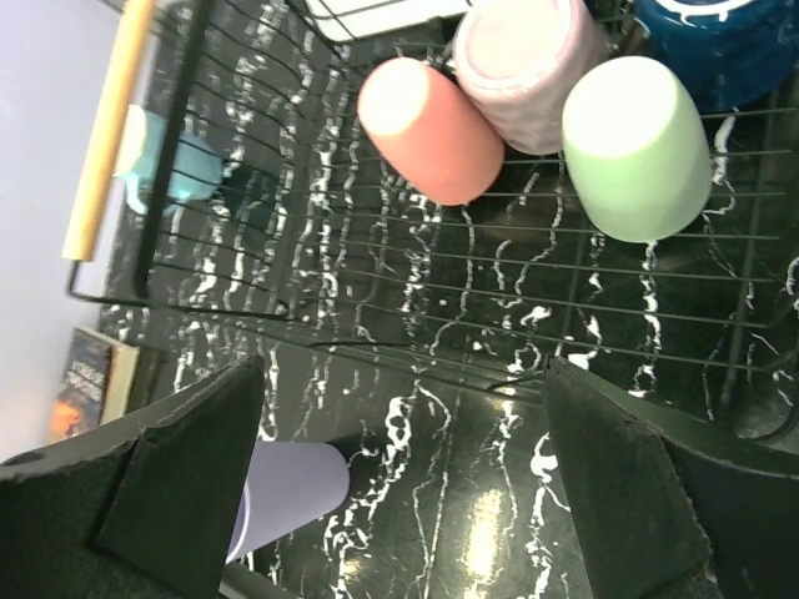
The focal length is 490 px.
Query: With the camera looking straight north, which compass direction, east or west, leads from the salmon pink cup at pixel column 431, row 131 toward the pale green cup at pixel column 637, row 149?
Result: East.
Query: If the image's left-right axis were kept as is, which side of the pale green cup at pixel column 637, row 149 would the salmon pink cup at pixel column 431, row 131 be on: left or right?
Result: Left.
